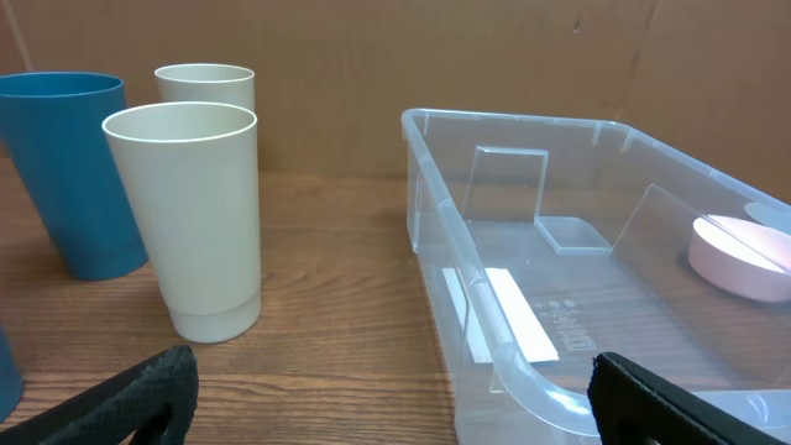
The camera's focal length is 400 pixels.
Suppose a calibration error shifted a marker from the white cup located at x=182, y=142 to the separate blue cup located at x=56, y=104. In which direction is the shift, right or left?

Left

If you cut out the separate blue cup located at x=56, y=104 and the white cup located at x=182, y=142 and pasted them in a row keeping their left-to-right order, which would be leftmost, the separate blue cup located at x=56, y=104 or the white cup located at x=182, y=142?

The separate blue cup

